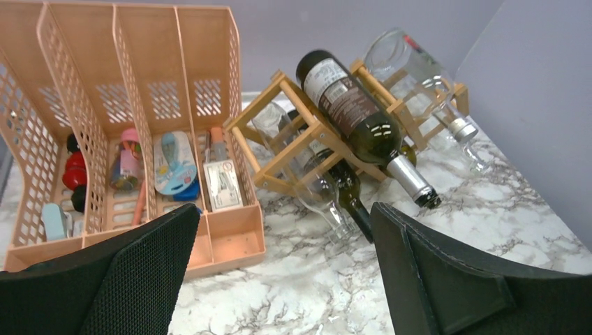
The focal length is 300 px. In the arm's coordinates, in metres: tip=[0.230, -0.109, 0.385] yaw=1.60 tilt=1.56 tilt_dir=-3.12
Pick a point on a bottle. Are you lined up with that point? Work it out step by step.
Bottle: at (368, 129)
Going straight down, the gripper lands: below the picture
Error right in the picture ≈ 0.127 m
Error up in the picture ≈ 0.217 m
Picture right, in the arm's axes = (cos(yaw), sin(yaw)) = (cos(1.60), sin(1.60)) = (-0.029, 1.000)
Picture up, in the arm's axes = (-sin(yaw), cos(yaw)) = (-1.000, -0.029)
Move = error right * picture right + error up * picture up = 0.127 * (-0.029, 1.000) + 0.217 * (-1.000, -0.029) = (-0.221, 0.121) m
New position = tip + move = (0.230, -0.109) + (-0.221, 0.121) = (0.009, 0.012) m
Length of the move = sqrt((-0.221)^2 + 0.121^2) = 0.252 m
Lined up (within 0.02 m)? 0.252 >= 0.02, so no
